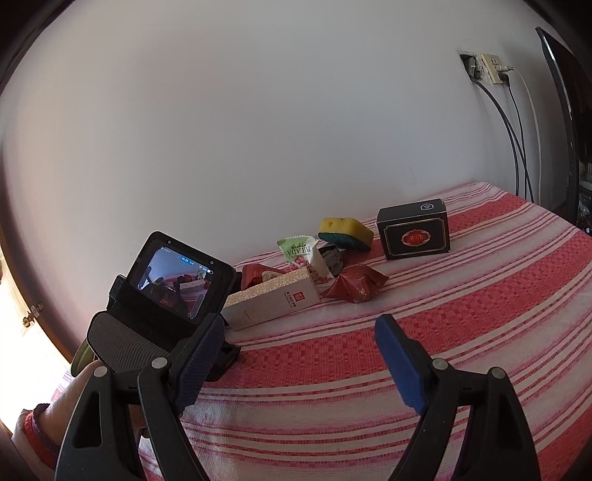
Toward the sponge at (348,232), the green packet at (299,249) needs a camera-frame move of 6.4 cm right, 2.2 cm up and 2.1 cm forward.
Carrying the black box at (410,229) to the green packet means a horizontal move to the left in the frame.
